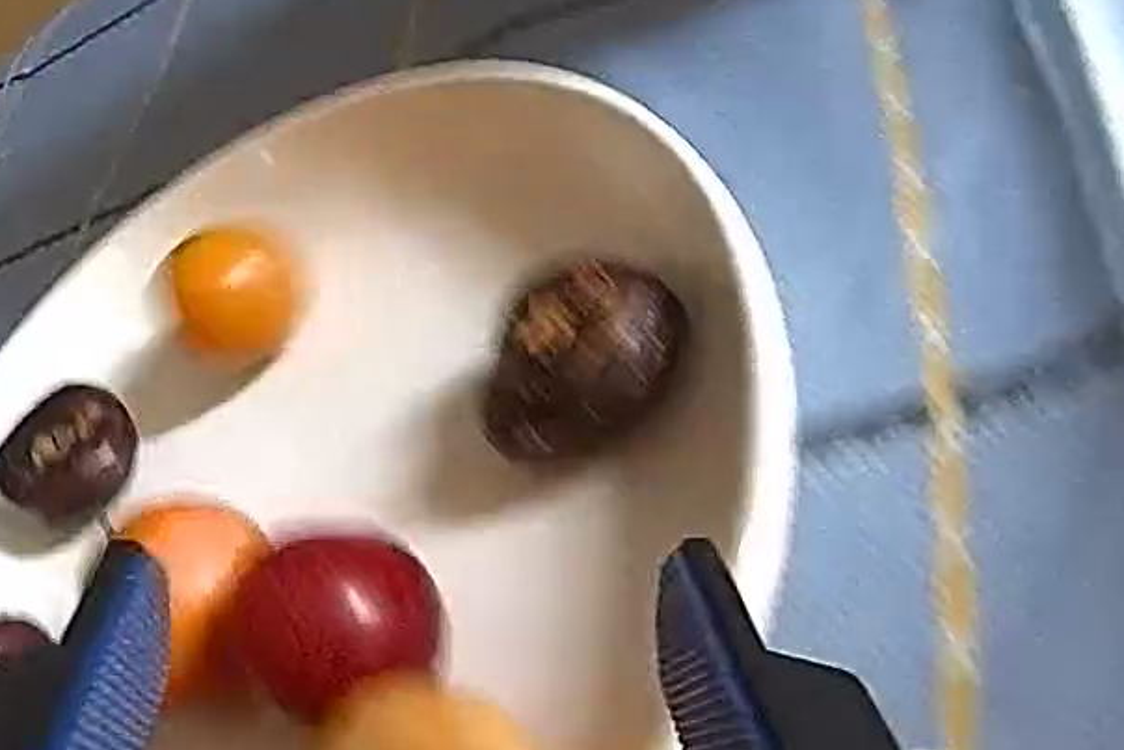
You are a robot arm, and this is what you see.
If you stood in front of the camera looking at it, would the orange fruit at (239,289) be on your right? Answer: yes
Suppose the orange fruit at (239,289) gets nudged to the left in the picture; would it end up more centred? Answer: no
